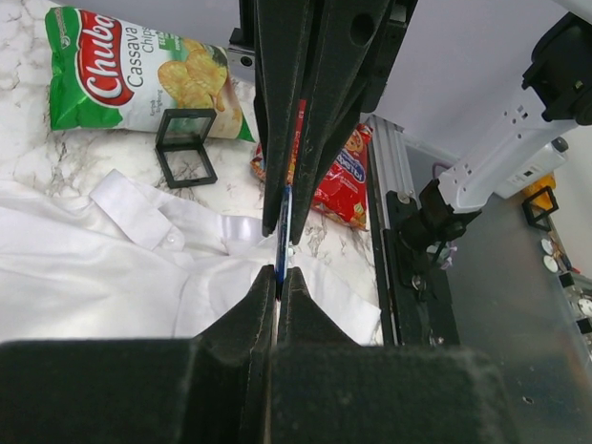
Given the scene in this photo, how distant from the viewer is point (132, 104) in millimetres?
469

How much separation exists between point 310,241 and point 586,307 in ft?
2.324

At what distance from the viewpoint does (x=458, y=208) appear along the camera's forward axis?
1.765ft

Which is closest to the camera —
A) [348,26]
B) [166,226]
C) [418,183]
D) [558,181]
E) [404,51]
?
[348,26]

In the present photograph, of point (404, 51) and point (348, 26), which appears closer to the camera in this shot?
point (348, 26)

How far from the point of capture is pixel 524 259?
83.6cm

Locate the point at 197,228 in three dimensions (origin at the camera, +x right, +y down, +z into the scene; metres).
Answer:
(-0.128, 0.009, 0.484)

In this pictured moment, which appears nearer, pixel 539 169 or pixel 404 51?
pixel 404 51

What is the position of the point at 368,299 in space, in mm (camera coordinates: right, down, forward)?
(110, 119, 571)

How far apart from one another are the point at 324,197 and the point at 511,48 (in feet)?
1.554

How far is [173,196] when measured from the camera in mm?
497

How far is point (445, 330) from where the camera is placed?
1.998ft

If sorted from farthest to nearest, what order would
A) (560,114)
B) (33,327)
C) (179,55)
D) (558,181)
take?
1. (558,181)
2. (179,55)
3. (560,114)
4. (33,327)

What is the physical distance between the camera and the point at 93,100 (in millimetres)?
444

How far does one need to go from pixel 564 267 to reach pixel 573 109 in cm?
67.8

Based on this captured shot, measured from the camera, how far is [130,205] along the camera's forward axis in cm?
44.0

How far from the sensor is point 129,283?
40.2 centimetres

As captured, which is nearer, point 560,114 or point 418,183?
point 560,114

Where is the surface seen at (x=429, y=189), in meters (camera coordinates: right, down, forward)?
(0.211, -0.051, 0.591)

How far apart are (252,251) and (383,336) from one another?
0.247 m

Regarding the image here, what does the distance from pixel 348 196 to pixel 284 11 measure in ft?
1.628

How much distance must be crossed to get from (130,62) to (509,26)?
2.091 ft

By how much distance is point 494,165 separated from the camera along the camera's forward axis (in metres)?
0.470
